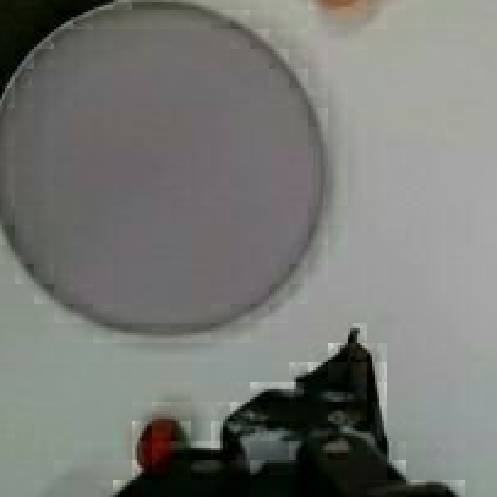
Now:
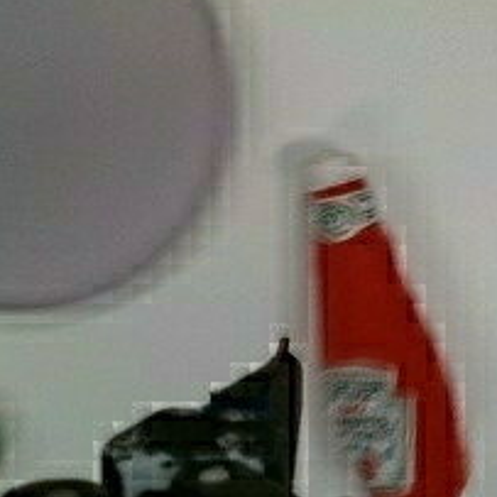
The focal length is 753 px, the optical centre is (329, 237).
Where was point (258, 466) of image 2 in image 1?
on the gripper
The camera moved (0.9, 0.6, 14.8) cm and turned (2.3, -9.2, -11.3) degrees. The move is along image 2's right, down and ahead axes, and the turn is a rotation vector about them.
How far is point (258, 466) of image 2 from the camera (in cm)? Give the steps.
In image 1: it moves with the camera, so can't triangulate
Estimated depth ~ 11.0 cm
